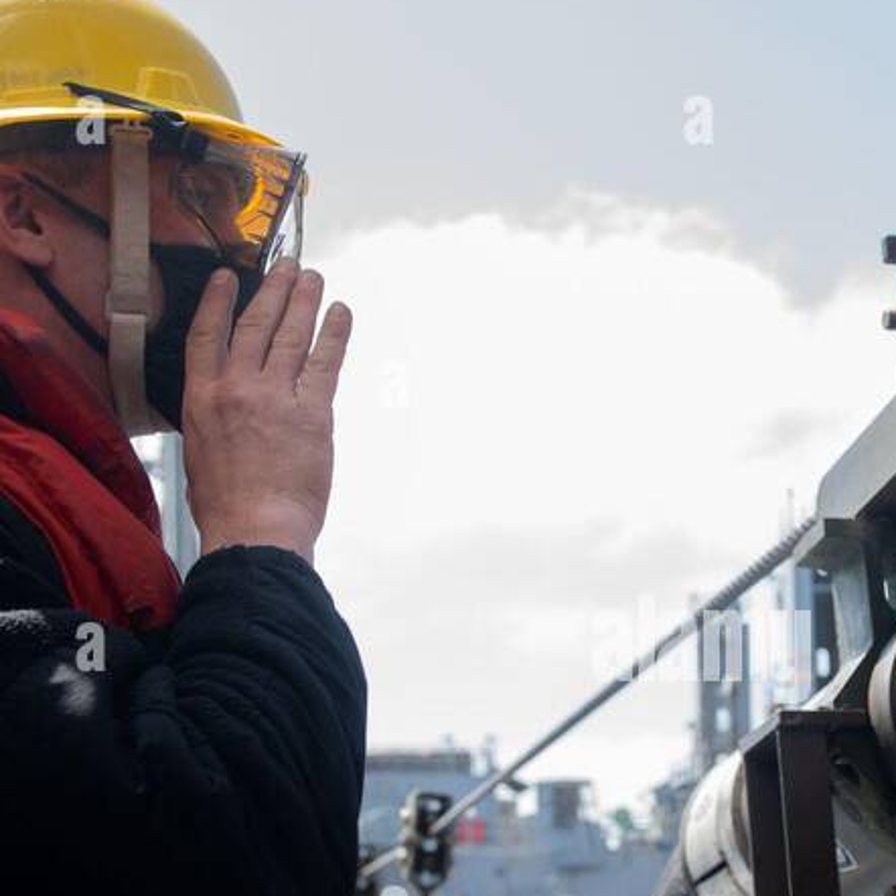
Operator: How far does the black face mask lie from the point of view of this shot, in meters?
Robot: 1.51 m
